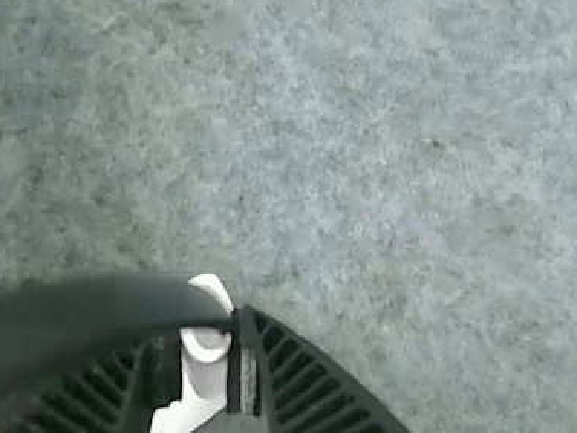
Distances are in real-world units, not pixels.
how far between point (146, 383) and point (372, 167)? 11.3 cm.
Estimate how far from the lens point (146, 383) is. 11.2 cm.
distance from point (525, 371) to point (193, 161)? 11.3 cm.
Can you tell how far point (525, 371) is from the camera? 20.3 cm.
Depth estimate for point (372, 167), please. 20.6 cm.
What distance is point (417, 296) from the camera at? 19.9 cm.
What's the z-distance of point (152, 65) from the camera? 19.3 cm.
